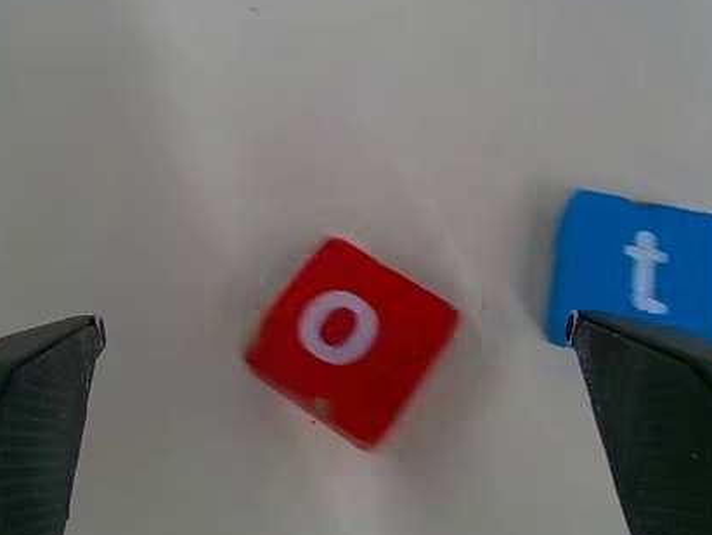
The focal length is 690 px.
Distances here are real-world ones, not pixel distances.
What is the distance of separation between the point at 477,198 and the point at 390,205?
0.069 ft

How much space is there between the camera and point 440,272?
159 mm

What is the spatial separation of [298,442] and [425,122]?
8.5cm

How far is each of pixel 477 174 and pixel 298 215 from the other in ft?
0.15

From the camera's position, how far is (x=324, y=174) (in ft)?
0.56

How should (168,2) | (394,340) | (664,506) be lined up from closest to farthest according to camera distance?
(664,506) < (394,340) < (168,2)

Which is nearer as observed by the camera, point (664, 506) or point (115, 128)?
point (664, 506)

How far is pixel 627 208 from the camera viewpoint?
0.497 ft

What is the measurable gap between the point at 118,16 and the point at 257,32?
39 millimetres

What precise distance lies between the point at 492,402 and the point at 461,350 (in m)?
0.01

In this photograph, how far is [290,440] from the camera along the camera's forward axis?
145mm

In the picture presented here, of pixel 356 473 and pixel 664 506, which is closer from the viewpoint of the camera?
pixel 664 506

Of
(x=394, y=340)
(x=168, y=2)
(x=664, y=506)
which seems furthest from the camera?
(x=168, y=2)

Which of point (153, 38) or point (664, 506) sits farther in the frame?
point (153, 38)

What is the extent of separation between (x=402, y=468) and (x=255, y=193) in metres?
0.07

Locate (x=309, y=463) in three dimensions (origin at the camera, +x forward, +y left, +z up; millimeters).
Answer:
(144, 10, -41)

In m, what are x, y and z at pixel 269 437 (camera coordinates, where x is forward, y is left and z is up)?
(0.145, 0.019, -0.037)

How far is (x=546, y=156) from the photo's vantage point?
17.2 cm

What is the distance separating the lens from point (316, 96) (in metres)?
0.18

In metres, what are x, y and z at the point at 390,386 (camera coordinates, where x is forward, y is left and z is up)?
(0.130, -0.006, -0.023)

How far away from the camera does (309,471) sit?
0.469 feet

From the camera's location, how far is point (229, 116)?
175 mm

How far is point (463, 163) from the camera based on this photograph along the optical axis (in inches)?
6.73
